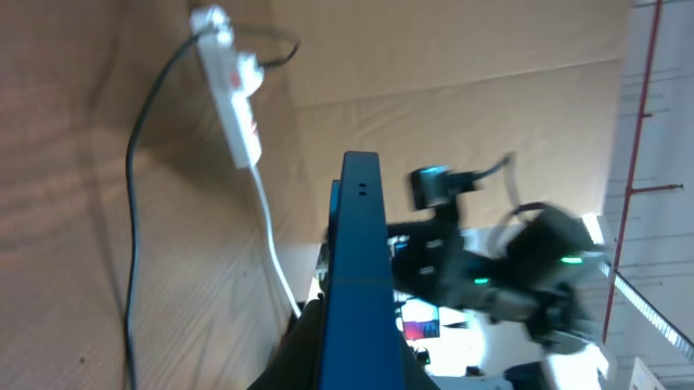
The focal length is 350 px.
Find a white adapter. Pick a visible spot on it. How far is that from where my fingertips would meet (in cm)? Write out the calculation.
Where the fingertips would meet: pixel (346, 320), depth: about 9.5 cm
White adapter: pixel (234, 72), depth: about 43.6 cm
Ahead = object depth - fingertip depth = 43.6 - 9.5 = 34.1 cm
Right of the fingertips: about -14.2 cm
Down from the fingertips: about -18.8 cm
Total distance = sqrt(ahead^2 + right^2 + down^2) = sqrt(34.1^2 + (-14.2)^2 + (-18.8)^2) = 41.4 cm
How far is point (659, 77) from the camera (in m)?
2.563
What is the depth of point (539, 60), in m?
0.796
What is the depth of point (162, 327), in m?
0.311
